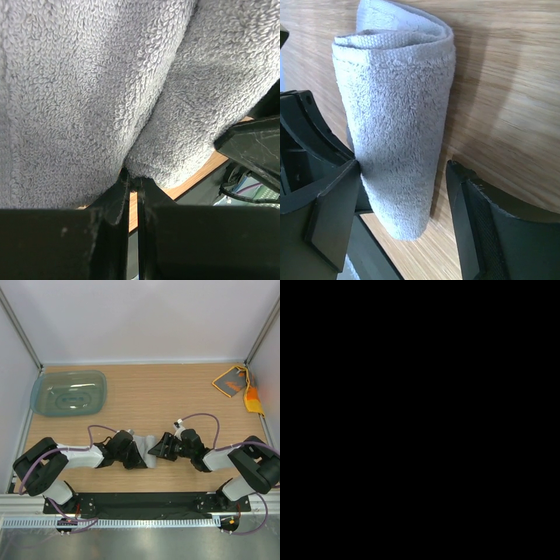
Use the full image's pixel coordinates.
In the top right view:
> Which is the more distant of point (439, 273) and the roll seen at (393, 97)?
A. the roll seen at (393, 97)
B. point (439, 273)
B
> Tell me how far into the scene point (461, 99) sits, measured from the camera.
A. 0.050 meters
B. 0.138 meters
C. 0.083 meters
B
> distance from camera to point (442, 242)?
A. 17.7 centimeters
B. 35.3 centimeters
A
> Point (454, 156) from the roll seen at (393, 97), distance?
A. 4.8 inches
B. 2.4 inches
B
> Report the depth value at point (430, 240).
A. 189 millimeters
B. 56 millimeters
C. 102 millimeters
A
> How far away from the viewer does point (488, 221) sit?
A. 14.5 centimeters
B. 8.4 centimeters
B
